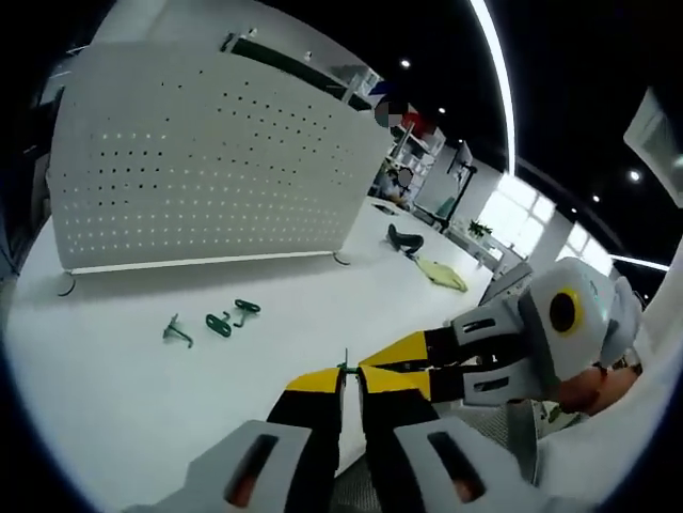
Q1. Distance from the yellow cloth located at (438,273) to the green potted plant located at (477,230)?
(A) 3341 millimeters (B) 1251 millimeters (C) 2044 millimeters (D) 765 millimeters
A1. A

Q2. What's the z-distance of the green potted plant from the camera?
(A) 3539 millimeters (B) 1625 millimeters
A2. A

